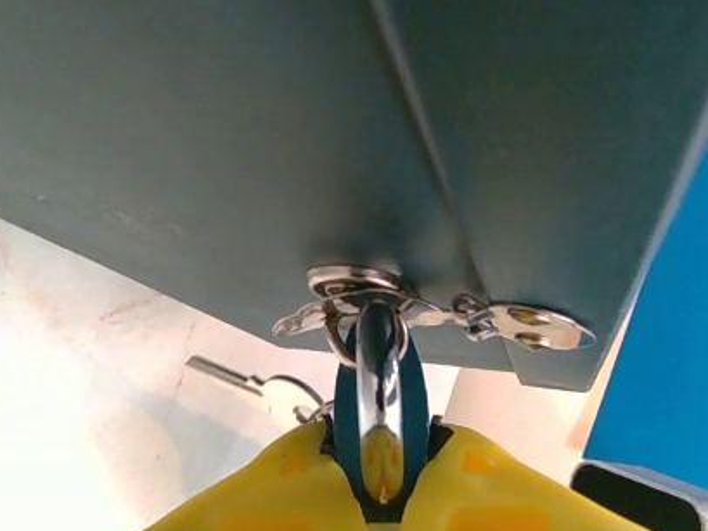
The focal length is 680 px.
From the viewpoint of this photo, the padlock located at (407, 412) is 8.3 cm away.
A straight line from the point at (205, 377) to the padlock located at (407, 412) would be 13.9 cm long.
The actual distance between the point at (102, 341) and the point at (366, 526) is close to 11.1 cm.
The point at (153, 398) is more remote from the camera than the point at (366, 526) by 12.1 cm.
